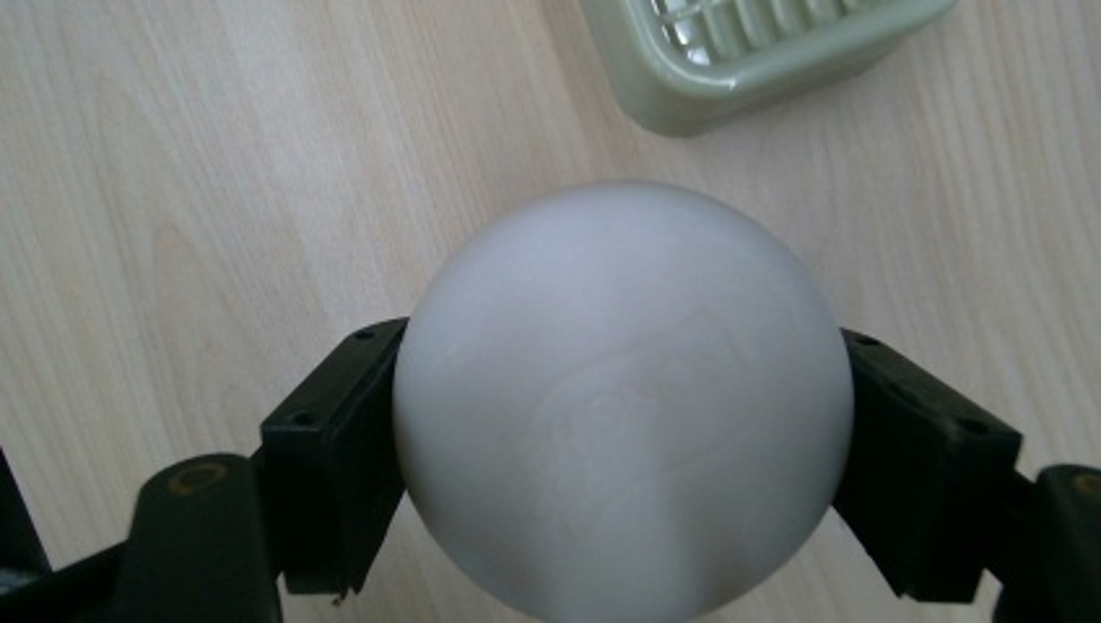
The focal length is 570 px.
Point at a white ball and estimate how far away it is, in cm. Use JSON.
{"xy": [624, 385], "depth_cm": 6.1}
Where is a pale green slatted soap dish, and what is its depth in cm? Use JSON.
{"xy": [710, 58], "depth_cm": 13.1}
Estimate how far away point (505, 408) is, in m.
0.063
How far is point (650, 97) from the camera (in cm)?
13.9
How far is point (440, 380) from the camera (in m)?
0.066
